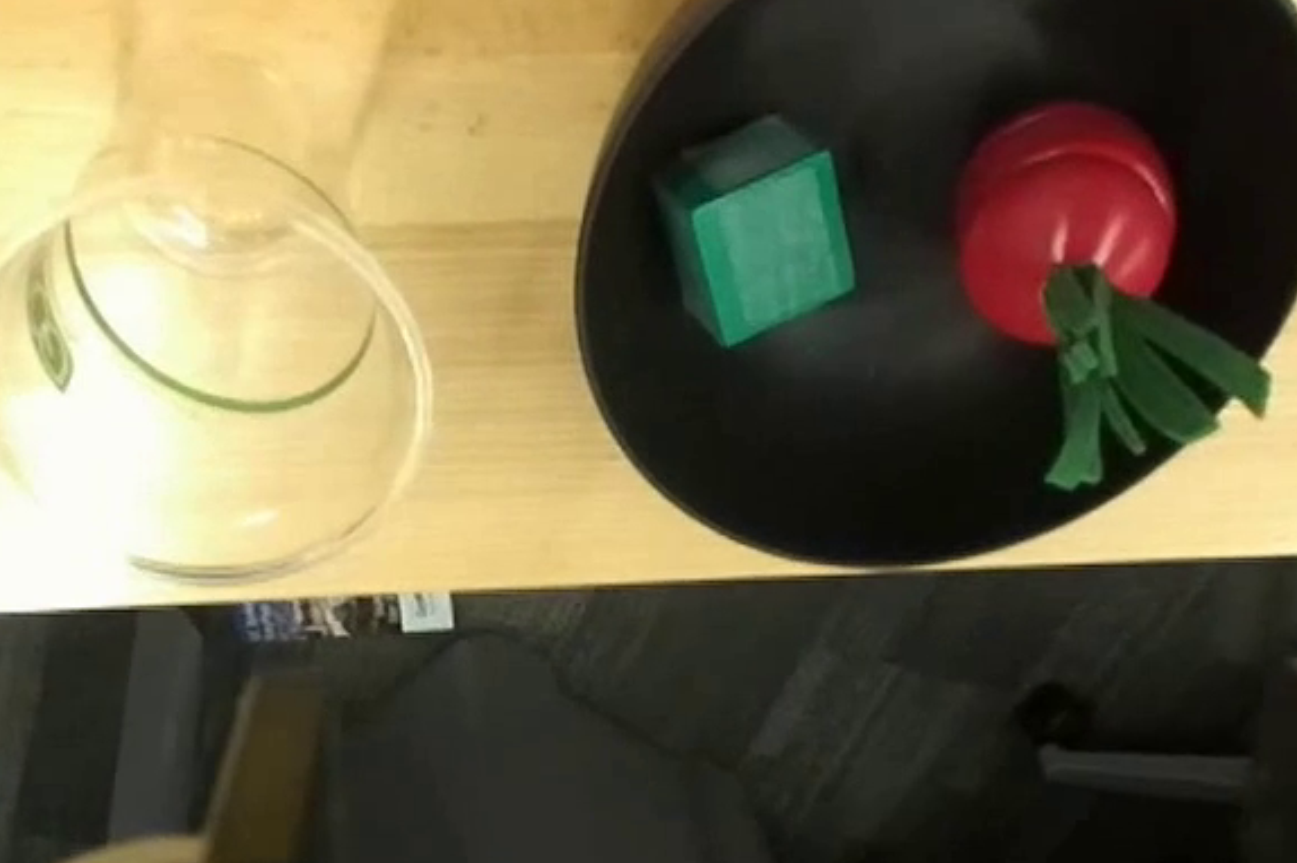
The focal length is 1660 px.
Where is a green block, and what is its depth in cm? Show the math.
Location: (746, 186)
Edge pixels: (718, 140), (796, 318)
Apparent size = sqrt((796 - 718)^2 + (318 - 140)^2) = 194 px
True size: about 4.7 cm
Depth = focal length * true size / apparent size = 1660 * 4.7 / 194 = 40.2 cm
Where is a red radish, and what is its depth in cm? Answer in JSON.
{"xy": [1067, 179], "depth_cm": 38.7}
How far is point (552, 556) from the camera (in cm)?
50.7
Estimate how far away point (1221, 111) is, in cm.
38.7
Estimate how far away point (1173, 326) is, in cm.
35.6
